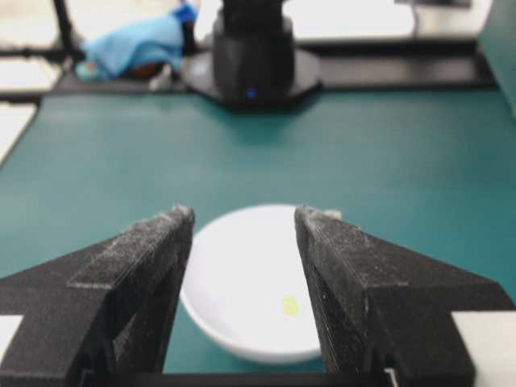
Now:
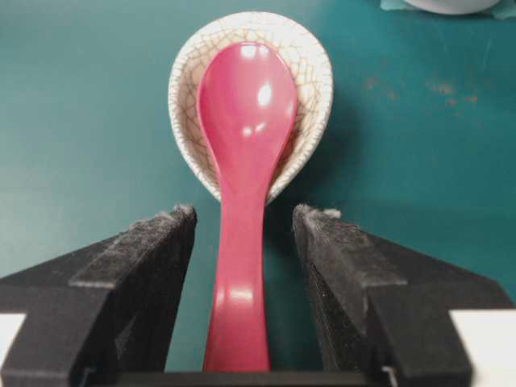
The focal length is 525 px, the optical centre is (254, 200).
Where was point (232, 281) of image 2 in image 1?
out of view
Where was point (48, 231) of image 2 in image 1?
out of view
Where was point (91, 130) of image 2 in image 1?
out of view
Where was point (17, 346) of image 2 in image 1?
on the gripper
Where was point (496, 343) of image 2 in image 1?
on the gripper
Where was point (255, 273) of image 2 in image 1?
out of view
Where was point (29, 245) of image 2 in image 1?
out of view
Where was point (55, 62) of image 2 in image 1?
out of view
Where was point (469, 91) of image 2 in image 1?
out of view
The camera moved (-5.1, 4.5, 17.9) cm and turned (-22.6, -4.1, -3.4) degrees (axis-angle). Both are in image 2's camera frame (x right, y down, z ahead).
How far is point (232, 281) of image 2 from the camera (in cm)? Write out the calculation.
Match in image 1: out of view, so can't triangulate
Depth: about 15.6 cm
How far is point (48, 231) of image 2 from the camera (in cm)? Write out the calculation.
Match in image 1: out of view, so can't triangulate
Depth: about 19.0 cm
